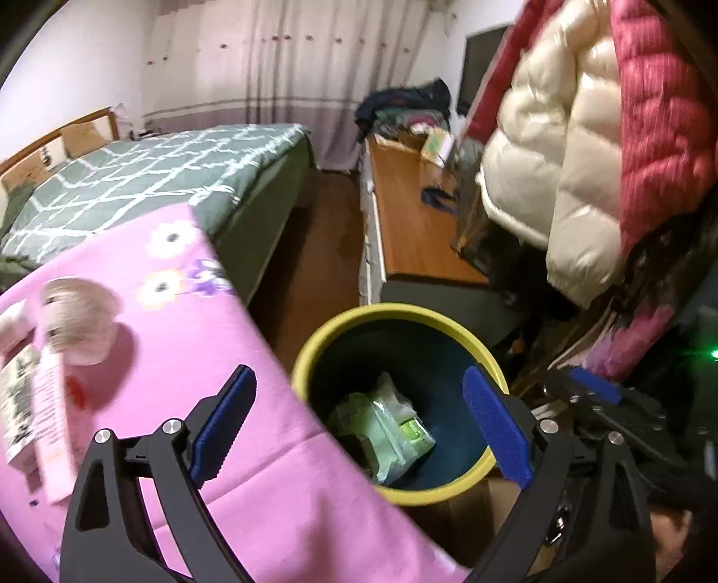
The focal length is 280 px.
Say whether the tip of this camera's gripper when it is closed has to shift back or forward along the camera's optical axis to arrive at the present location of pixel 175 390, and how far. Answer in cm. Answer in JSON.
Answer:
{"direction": "forward", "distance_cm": 4.5}

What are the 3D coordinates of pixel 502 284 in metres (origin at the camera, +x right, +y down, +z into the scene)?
(0.268, -0.019, 0.457)

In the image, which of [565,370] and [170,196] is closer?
[565,370]

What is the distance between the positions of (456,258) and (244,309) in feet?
1.881

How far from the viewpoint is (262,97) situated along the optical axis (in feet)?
6.989

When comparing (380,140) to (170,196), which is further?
(380,140)

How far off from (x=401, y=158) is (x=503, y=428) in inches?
60.26

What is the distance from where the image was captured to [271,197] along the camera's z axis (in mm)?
1126

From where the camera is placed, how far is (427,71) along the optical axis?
2.014m

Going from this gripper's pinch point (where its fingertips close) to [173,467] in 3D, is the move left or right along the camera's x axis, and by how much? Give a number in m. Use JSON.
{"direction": "left", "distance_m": 0.047}

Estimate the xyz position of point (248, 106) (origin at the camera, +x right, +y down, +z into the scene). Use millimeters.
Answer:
(-1091, -1923, 2172)

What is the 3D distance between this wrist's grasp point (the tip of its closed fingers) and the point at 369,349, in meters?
0.231

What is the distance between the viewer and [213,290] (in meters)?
0.254

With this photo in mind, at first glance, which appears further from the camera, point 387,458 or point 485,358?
point 387,458

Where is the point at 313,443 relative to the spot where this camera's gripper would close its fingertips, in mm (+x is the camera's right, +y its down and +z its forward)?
(-29, 68, 40)

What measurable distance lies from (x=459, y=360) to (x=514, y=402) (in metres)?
0.273

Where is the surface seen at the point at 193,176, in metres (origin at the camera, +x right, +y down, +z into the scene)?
(-0.654, -0.475, 0.896)

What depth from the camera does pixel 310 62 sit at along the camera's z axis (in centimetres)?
192.3

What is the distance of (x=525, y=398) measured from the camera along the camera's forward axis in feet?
1.711

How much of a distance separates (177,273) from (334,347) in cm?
20.2

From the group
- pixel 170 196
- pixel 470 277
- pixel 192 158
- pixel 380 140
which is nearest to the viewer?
pixel 470 277

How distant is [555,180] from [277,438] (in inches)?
16.40

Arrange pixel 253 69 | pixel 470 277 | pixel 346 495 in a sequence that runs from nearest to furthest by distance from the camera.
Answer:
pixel 346 495
pixel 470 277
pixel 253 69

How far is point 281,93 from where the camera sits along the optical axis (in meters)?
2.117

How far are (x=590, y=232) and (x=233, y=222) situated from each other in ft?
2.844

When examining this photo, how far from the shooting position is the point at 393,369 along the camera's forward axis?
0.393 meters

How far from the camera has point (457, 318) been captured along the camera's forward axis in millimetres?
691
